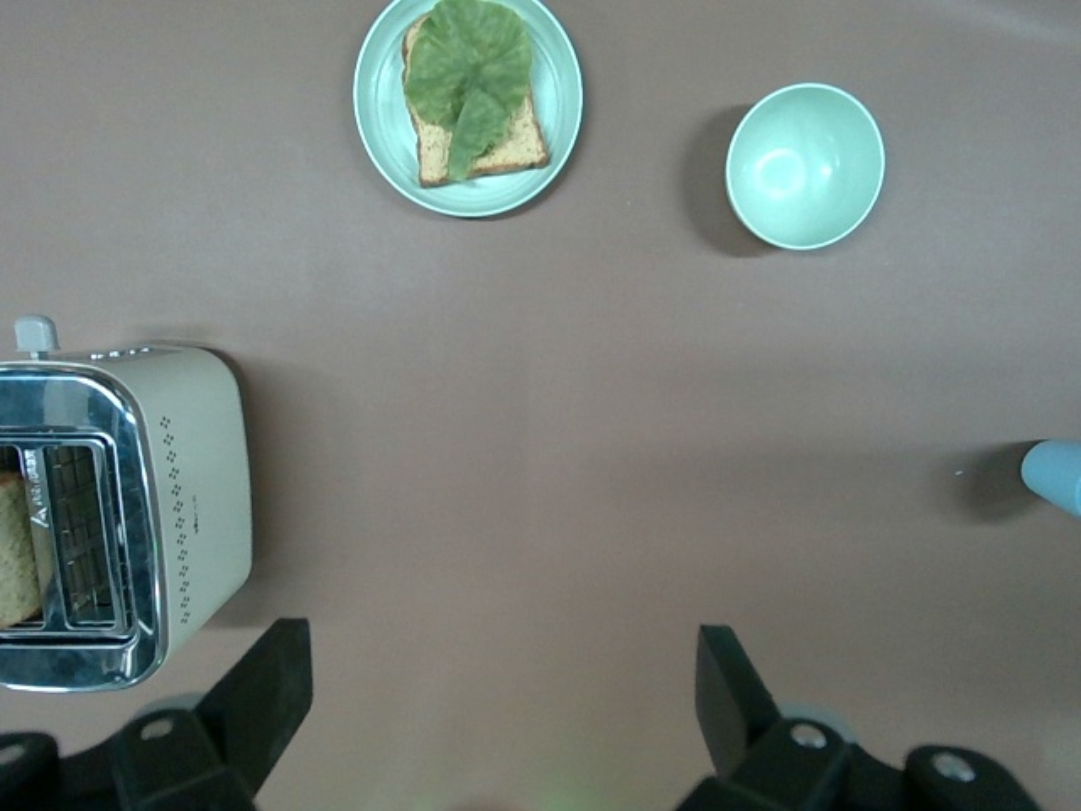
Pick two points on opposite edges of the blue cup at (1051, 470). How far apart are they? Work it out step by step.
True size ≈ 5.9 cm
Edge pixels: (1051, 441), (1051, 502)
Size in pixels = 502 − 441 = 61 px
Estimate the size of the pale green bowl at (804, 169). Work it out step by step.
True size ≈ 13.7 cm
Edge pixels: (805, 83), (805, 249)
Size in pixels = 249 − 83 = 166 px
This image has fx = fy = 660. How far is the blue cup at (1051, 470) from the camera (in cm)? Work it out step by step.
Distance = focal length × true size / size in pixels = 660 × 5.9 / 61 = 63.8 cm
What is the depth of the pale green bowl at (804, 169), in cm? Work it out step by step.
Distance = focal length × true size / size in pixels = 660 × 13.7 / 166 = 54.5 cm
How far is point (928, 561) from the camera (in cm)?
67.0
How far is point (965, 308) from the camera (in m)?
0.626
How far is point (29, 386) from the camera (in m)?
0.444
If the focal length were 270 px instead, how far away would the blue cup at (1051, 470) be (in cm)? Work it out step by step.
Distance = focal length × true size / size in pixels = 270 × 5.9 / 61 = 26.1 cm
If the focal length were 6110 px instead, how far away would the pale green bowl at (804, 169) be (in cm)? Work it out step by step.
Distance = focal length × true size / size in pixels = 6110 × 13.7 / 166 = 504.3 cm
